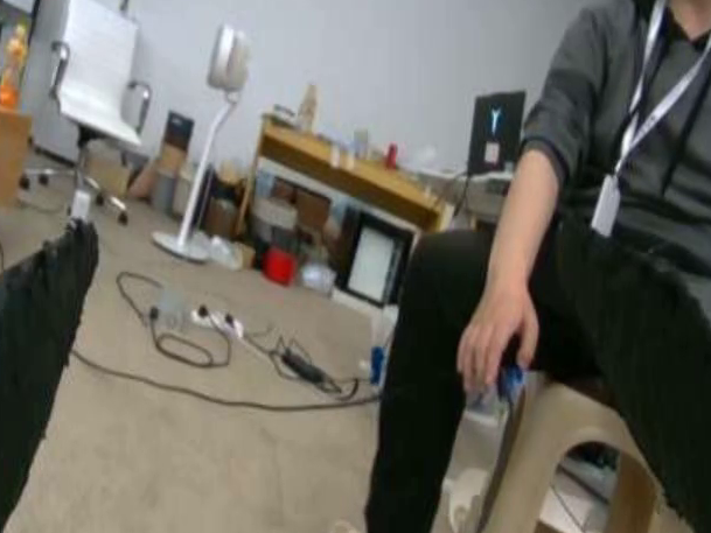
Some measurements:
Input: Where along the depth axis is the surface at x=297, y=506, counting from the camera? Spell it out.
Output: four feet
Input: Where along the depth axis is the surface at x=559, y=162, counting from the camera? Spell it out.
Output: three feet
Input: Where along the depth axis is the surface at x=272, y=495, counting from the camera? Spell it out.
Output: four feet
Input: Where along the depth axis is the surface at x=264, y=272, counting from the camera? Spell it out.
Output: twelve feet
